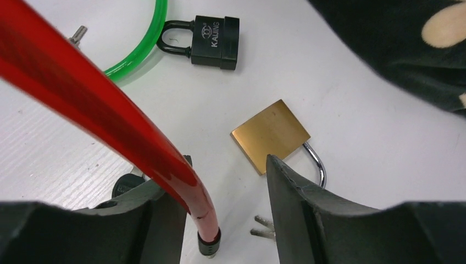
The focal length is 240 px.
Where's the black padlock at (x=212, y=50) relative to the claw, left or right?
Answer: Left
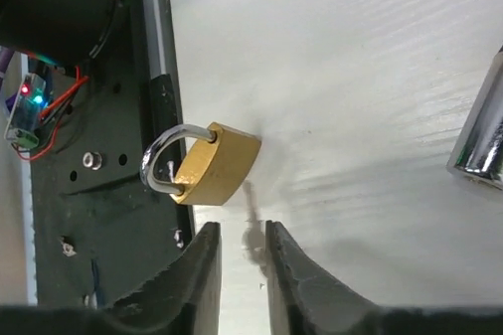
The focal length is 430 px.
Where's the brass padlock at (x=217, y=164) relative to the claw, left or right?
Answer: Left
